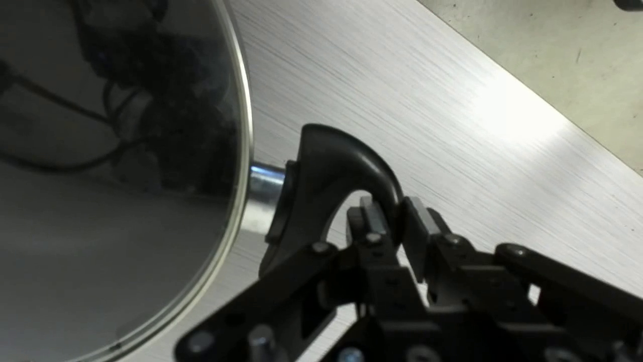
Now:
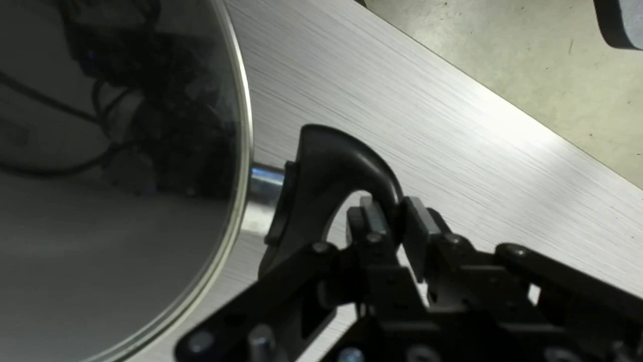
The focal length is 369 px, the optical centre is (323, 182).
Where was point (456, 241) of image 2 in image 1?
on the gripper
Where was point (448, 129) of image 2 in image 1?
[448, 99]
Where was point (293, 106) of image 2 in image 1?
[287, 63]
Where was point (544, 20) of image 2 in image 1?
[553, 28]
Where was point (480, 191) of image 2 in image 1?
[478, 169]
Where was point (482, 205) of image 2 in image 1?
[479, 184]
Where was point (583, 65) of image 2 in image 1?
[590, 76]
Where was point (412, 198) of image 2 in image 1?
on the gripper
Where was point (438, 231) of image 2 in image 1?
on the gripper
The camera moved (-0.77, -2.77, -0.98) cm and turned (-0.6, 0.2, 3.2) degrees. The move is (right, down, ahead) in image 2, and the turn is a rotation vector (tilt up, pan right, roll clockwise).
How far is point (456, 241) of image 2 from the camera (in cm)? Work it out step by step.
In image 1: it moves with the camera, so can't triangulate
Depth ≈ 12.8 cm
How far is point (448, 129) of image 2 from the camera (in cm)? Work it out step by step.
In image 1: (448, 99)
Lens distortion: small
Without the rotation = (448, 99) rotated by (0.6, -0.2, -3.2) degrees = (442, 88)
Shift in y = 88 − 129 = -41 px
Pixels from centre = 88 − 182 = -94 px
Depth = (focal length × move down − pixels from centre × move ahead) / shift = (369 × (-2.77) − (-94) × (-0.98)) / (-41) = (-1022.13 − 92.12) / (-41) = -1114.25 / (-41) = 27.2 cm
